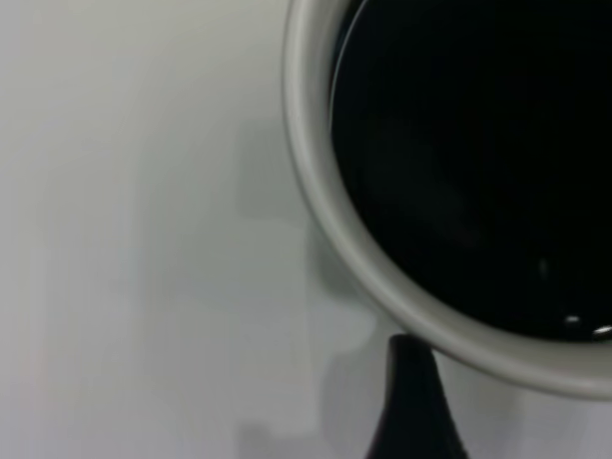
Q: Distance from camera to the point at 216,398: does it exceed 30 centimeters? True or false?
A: False.
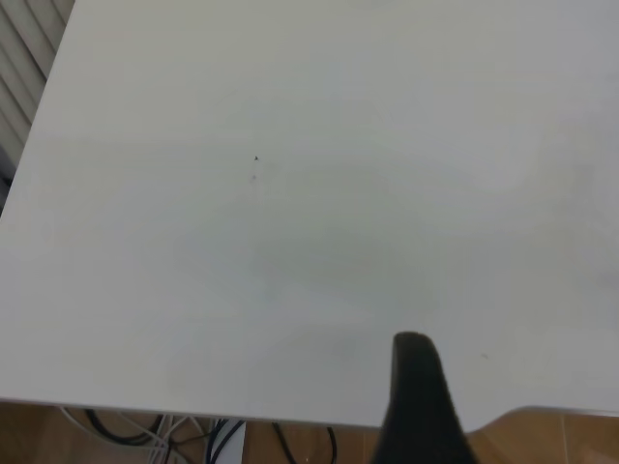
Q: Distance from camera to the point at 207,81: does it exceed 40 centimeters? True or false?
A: True.
